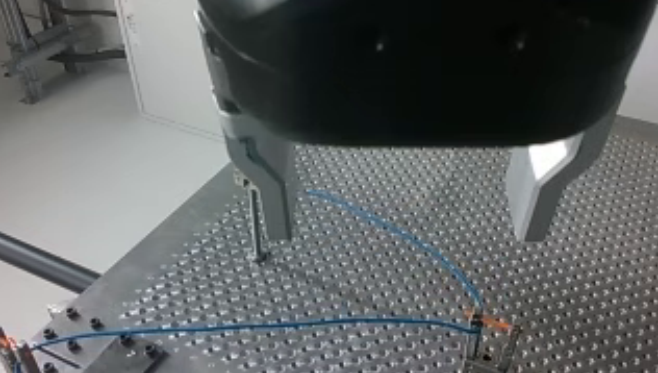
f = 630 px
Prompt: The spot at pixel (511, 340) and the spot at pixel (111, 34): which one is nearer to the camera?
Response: the spot at pixel (511, 340)

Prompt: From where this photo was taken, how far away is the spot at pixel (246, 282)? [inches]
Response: 27.0 in

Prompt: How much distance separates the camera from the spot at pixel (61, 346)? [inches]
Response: 24.3 in

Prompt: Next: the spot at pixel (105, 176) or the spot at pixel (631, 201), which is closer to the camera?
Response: the spot at pixel (631, 201)

